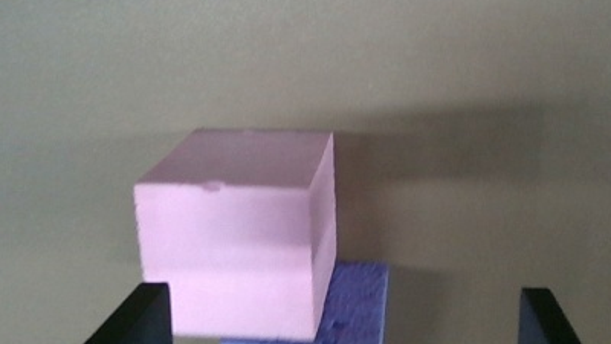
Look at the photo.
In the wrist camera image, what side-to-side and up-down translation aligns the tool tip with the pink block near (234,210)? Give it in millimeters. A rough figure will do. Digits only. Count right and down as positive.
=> -41, -19
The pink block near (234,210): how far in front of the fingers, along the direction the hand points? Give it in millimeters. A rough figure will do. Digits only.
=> 40
